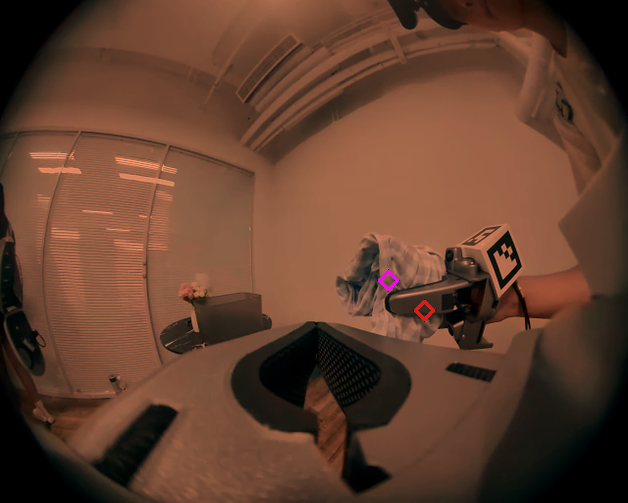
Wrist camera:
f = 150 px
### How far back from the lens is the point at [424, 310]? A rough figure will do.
135 mm.

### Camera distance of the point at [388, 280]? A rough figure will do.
161 mm.

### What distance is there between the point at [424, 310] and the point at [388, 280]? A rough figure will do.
53 mm.

